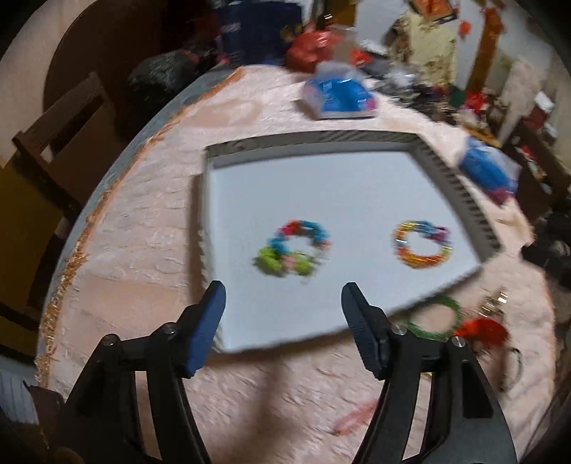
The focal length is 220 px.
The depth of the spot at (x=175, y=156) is 28.9 cm.
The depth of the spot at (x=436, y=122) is 42.0 cm.
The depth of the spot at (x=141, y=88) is 47.3 cm.
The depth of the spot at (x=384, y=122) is 37.0 cm.
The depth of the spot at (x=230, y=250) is 20.5 cm.
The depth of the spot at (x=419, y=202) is 24.7 cm.
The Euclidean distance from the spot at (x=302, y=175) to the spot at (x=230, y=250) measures 12.9 cm.
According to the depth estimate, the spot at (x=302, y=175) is 26.2 cm from the camera.
